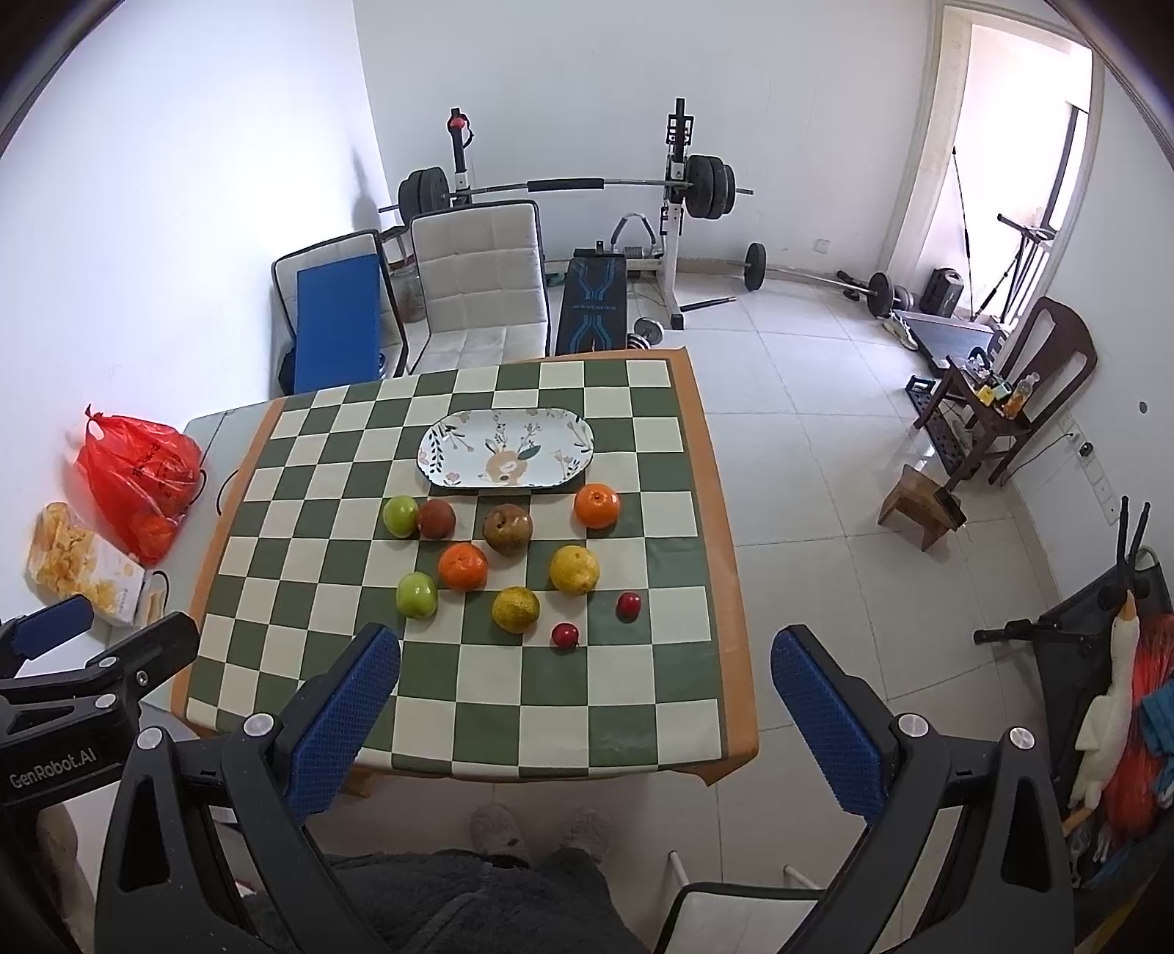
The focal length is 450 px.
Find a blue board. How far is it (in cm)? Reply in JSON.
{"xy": [336, 293], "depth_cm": 112.1}
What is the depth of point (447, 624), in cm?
54.5
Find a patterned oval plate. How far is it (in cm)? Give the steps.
Pixel: (495, 445)
Endpoints: (419, 449), (593, 447)
Size in pixels = sqrt((593 - 419)^2 + (449 - 447)^2) = 174 px
True size ≈ 27.3 cm
Distance = focal length * true size / size in pixels = 450 * 27.3 / 174 = 70.6 cm
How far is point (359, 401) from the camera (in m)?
0.79
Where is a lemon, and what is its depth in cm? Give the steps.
Pixel: (572, 564)
Endpoints: (549, 570), (599, 570)
Size in pixels = 599 - 549 = 50 px
True size ≈ 6.1 cm
Distance = focal length * true size / size in pixels = 450 * 6.1 / 50 = 54.9 cm
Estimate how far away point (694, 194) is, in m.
1.64
